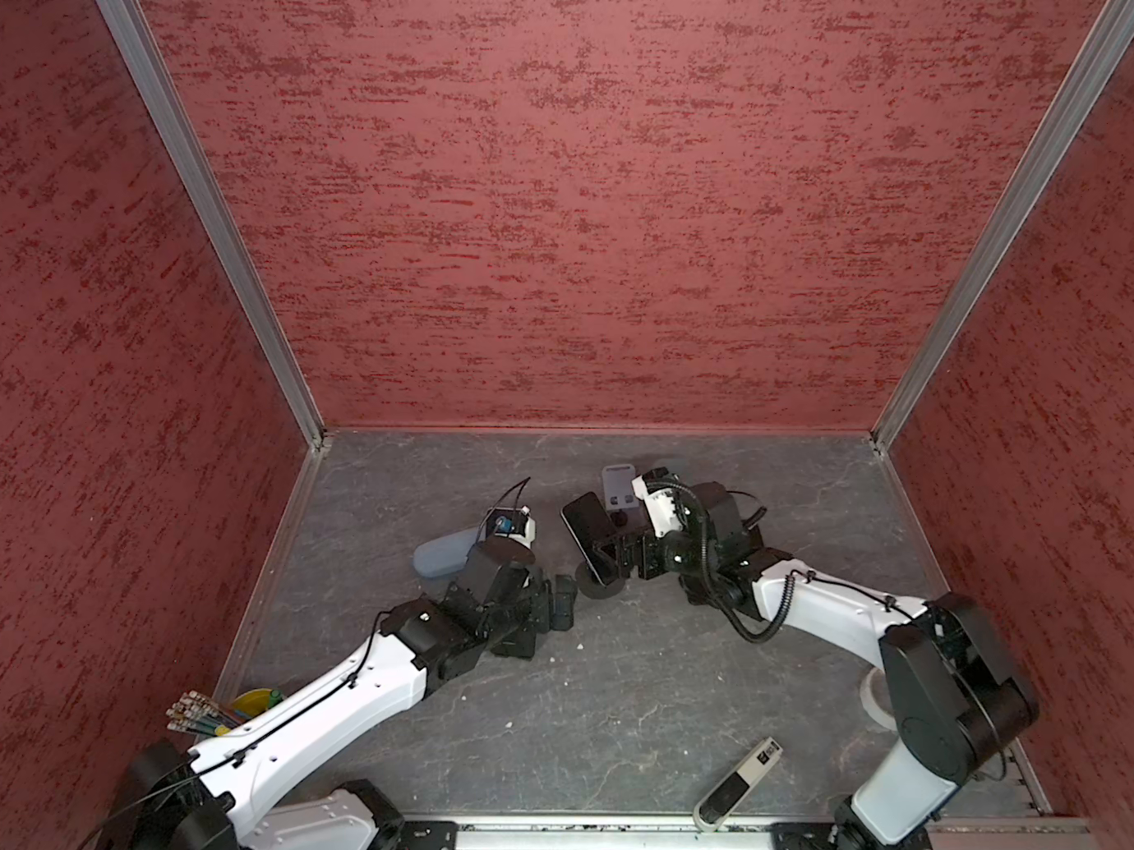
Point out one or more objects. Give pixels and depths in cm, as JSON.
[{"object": "silver black remote device", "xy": [714, 812], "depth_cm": 74.1}, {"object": "dark round stand", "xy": [587, 580], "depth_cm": 97.8}]
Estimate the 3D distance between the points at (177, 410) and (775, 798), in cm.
99.0
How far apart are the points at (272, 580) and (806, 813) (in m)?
0.92
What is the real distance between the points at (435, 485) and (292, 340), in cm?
37.2
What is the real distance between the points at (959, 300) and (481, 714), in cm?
103.0
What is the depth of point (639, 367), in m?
1.13
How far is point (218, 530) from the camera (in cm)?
94.4
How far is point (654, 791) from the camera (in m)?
0.81
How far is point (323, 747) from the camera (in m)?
0.47
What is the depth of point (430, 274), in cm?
98.7
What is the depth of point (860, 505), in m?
1.13
